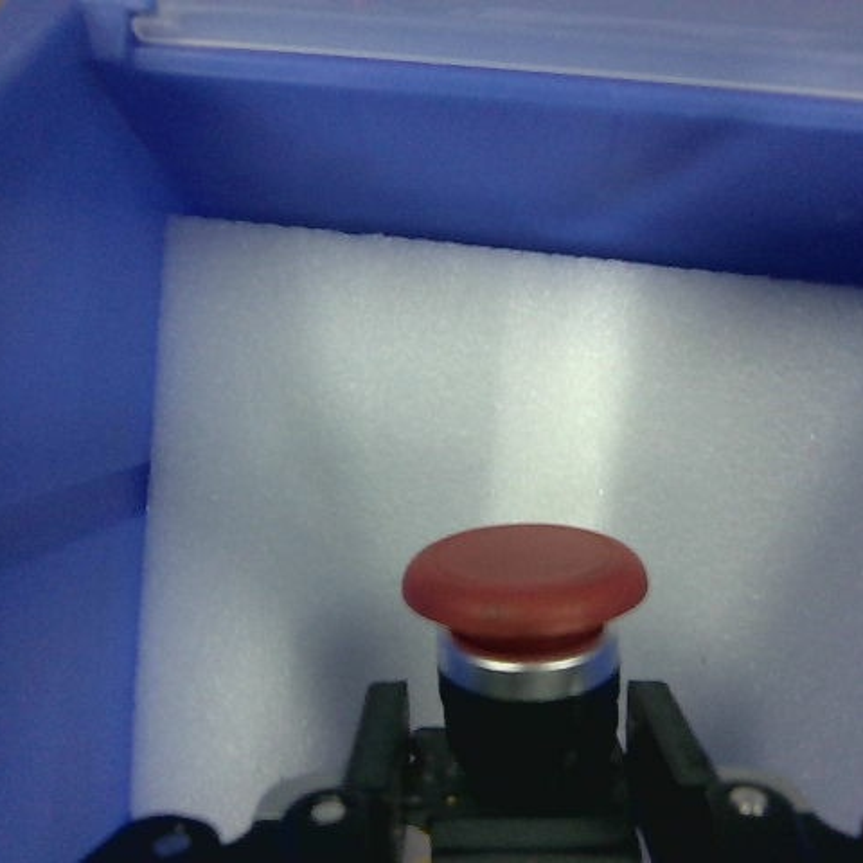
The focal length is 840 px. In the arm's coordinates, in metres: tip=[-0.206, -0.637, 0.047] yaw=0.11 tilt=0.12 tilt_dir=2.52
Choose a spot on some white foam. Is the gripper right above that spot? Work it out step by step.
White foam: pixel (797, 448)
Where the gripper would land: (516, 732)
Gap right in the image: about 0.058 m
Gap up in the image: about 0.052 m
Image right, in the arm's axes = (cos(yaw), sin(yaw)) = (cos(0.11), sin(0.11)) = (0.994, 0.110)
Image up, in the arm's axes = (-sin(yaw), cos(yaw)) = (-0.110, 0.994)
Move = gap right * image right + gap up * image up = 0.058 * (0.994, 0.110) + 0.052 * (-0.110, 0.994) = (0.052, 0.058) m
New position = tip + move = (-0.206, -0.637) + (0.052, 0.058) = (-0.154, -0.579) m
Distance to move = sqrt(0.052^2 + 0.058^2) = 0.078 m
Lined up (within 0.02 m)? 0.078 >= 0.02, so no
